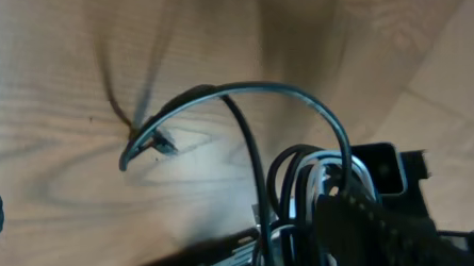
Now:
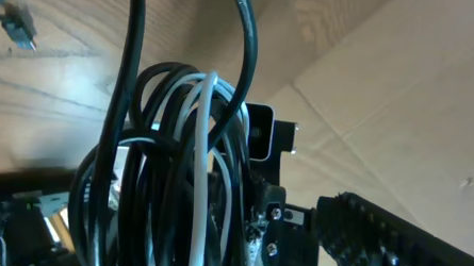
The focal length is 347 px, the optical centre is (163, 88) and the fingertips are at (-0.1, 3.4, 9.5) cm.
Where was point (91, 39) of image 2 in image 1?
[210, 129]
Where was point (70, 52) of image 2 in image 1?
[198, 144]
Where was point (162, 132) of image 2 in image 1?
[298, 217]
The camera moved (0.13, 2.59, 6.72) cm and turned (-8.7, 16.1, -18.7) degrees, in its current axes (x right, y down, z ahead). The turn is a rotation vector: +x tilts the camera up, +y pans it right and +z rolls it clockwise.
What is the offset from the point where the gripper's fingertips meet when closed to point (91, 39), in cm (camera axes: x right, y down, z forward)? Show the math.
Match in image 1: (210, 129)
Lens distortion: small
With the camera's turn undone = (210, 129) rotated by (8.7, -16.1, 18.7) degrees = (106, 74)
Disparity in y = 74 - 39 = 35 px
Pixels from centre = 74 - 88 = -14 px
Depth = (focal length * move down - pixels from centre * move ahead) / disparity = (347 * 2.59 - (-14) * 6.72) / 35 = (898.73 - (-94.08)) / 35 = 992.81 / 35 = 28.4 cm
Right of the camera = (x - centre x) * depth / focal length = (91 - 163) * 28.4 / 347 = -5.9 cm
Down from the camera = (y - centre y) * depth / focal length = (39 - 88) * 28.4 / 347 = -4.0 cm
From the fingertips = (right, down, depth) - fingertips = (-5.9, -4.0, 28.4) - (-0.1, 3.4, 9.5) = (-5.8, -7.4, 18.9) cm
If I closed now, would that point be between the fingertips? no
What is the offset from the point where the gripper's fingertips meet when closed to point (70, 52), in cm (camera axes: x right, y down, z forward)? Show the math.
Match in image 1: (198, 144)
Lens distortion: small
With the camera's turn undone = (198, 144) rotated by (8.7, -16.1, 18.7) degrees = (90, 84)
Disparity in y = 84 - 52 = 32 px
Pixels from centre = 84 - 88 = -4 px
Depth = (focal length * move down - pixels from centre * move ahead) / disparity = (347 * 2.59 - (-4) * 6.72) / 32 = (898.73 - (-26.88)) / 32 = 925.61 / 32 = 28.9 cm
Right of the camera = (x - centre x) * depth / focal length = (70 - 163) * 28.9 / 347 = -7.7 cm
Down from the camera = (y - centre y) * depth / focal length = (52 - 88) * 28.9 / 347 = -3.0 cm
From the fingertips = (right, down, depth) - fingertips = (-7.7, -3.0, 28.9) - (-0.1, 3.4, 9.5) = (-7.6, -6.4, 19.4) cm
If I closed now, would that point be between the fingertips? no
